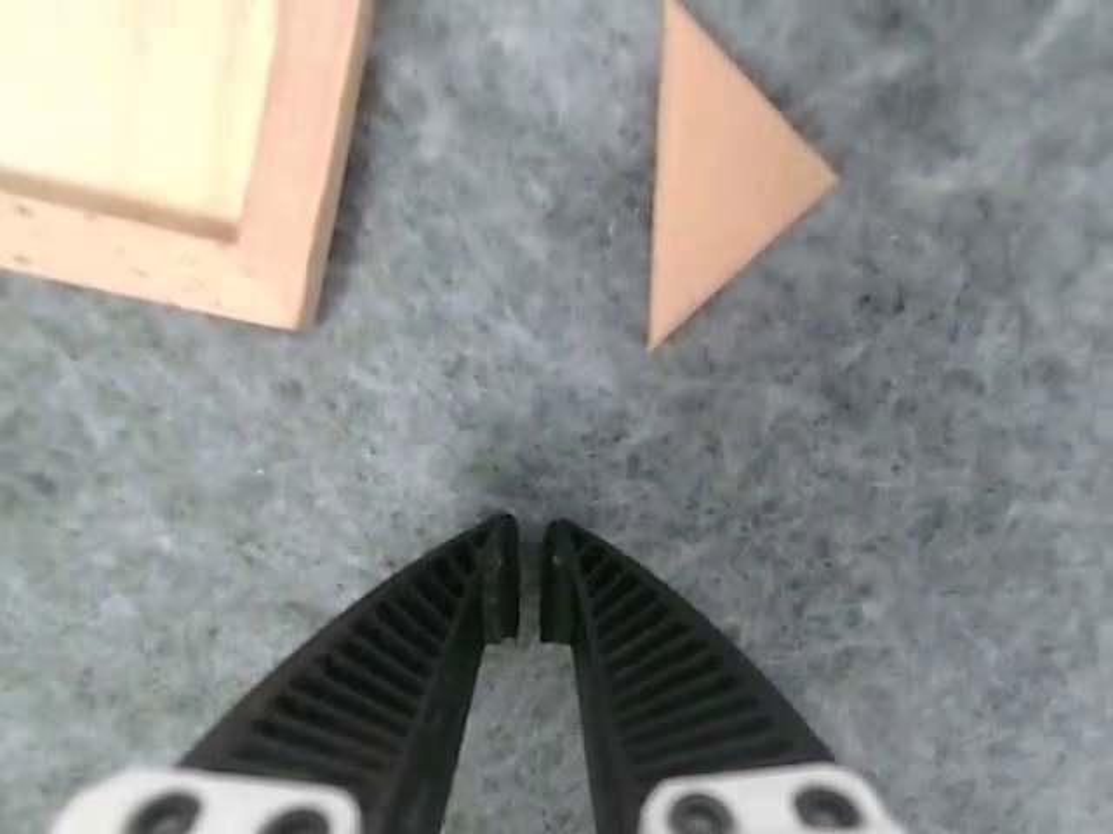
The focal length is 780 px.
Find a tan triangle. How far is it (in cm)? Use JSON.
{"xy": [722, 174], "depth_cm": 11.0}
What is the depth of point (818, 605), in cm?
13.0
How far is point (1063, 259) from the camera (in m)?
0.13
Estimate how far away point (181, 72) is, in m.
0.11
